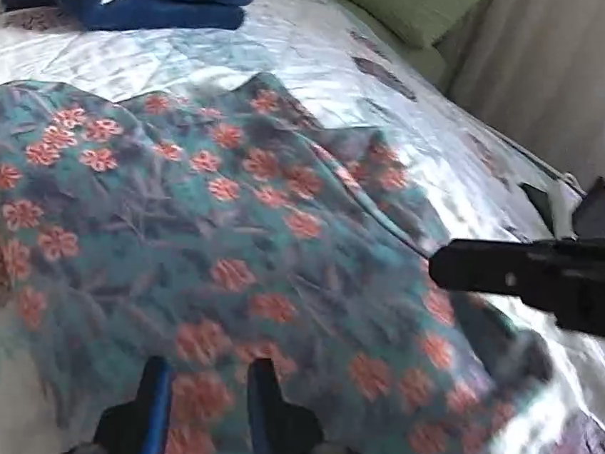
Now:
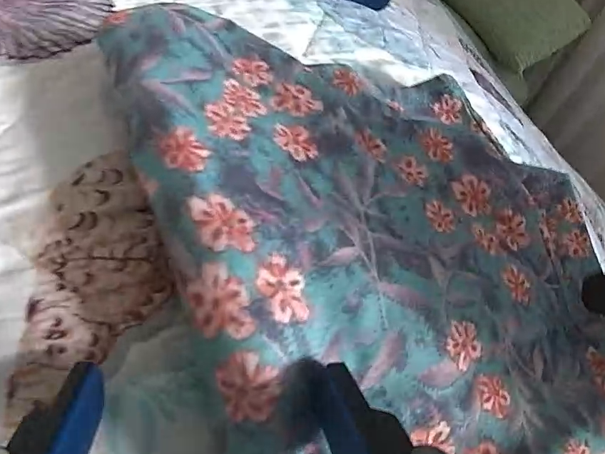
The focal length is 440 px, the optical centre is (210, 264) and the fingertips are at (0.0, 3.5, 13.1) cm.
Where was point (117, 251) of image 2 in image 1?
out of view
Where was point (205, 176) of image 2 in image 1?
[15, 190]
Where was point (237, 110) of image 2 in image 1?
[52, 145]
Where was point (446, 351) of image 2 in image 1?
[210, 278]
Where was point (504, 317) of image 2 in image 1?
[280, 253]
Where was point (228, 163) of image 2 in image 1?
[36, 179]
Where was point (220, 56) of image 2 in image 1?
[46, 111]
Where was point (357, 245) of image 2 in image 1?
[127, 221]
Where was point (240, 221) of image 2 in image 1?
[33, 212]
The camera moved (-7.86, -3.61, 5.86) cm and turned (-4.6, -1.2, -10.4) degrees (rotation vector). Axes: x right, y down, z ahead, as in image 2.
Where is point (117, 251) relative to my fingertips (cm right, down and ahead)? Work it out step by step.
In image 1: out of view, so can't triangulate
Estimated depth ≈ 15.0 cm
Right of the camera = (x − centre x) × depth / focal length = (117 − 210) × 15.0 / 440 = -3.2 cm
Down from the camera = (y − centre y) × depth / focal length = (251 − 264) × 15.0 / 440 = -0.4 cm
From the fingertips = (right, down, depth) − fingertips = (-3.2, -0.4, 15.0) − (0.0, 3.5, 13.1) = (-3.2, -3.9, 1.9) cm
Would closing now pinch that exact spot? no
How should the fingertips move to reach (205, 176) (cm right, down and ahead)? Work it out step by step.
In image 1: (15, 190)
Lens distortion: too large to triangulate
Estimated depth ≈ 13.5 cm
Right of the camera = (x − centre x) × depth / focal length = (205 − 210) × 13.5 / 440 = -0.2 cm
Down from the camera = (y − centre y) × depth / focal length = (176 − 264) × 13.5 / 440 = -2.7 cm
From the fingertips = (right, down, depth) − fingertips = (-0.2, -2.7, 13.5) − (0.0, 3.5, 13.1) = (-0.2, -6.2, 0.4) cm
Would closing now pinch that exact spot? no
